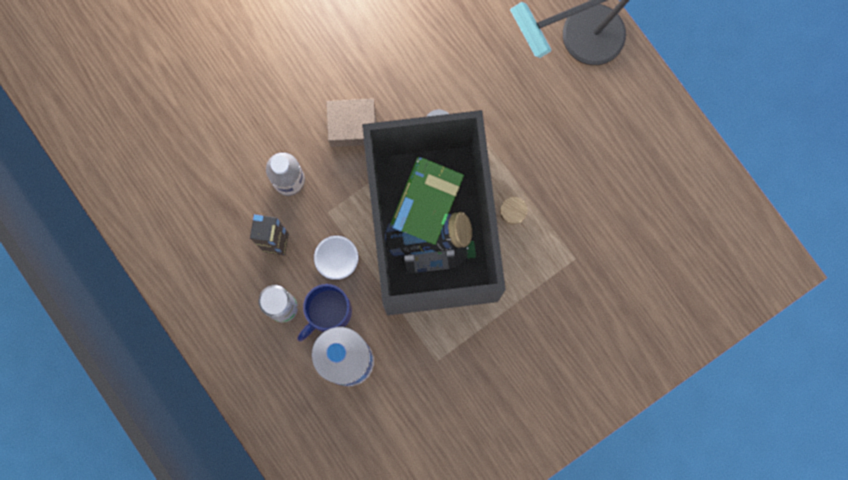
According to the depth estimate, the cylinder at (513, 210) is 2.2 metres from the camera.
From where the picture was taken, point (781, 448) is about 3.1 metres away.
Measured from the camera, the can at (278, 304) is 2.0 metres away.
